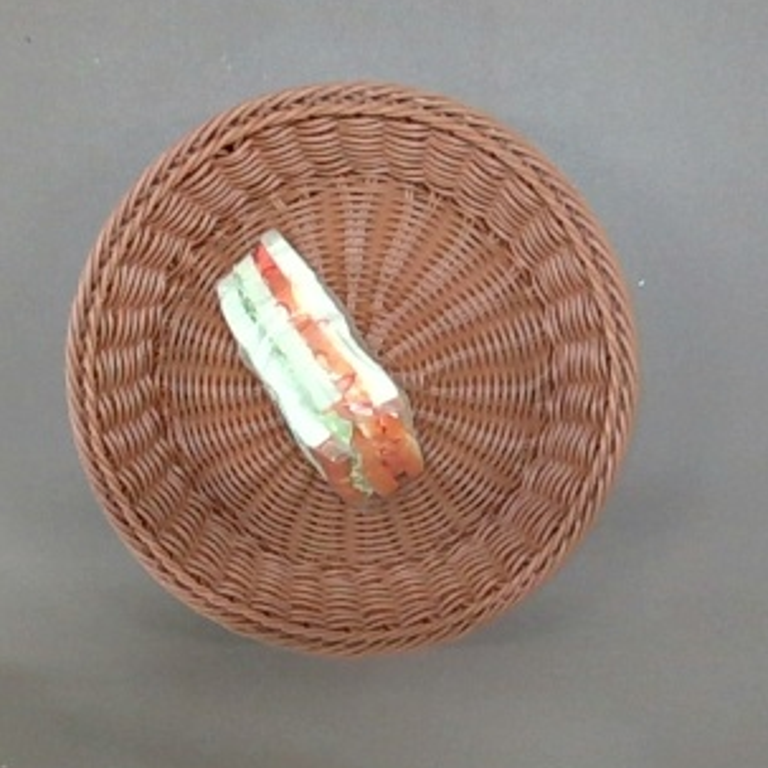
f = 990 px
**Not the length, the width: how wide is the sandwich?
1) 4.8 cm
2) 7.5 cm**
1)

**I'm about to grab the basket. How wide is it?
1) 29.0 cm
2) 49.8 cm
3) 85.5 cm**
1)

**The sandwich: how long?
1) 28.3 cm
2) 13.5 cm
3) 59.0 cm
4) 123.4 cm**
2)

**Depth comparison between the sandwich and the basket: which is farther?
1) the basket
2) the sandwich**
1)

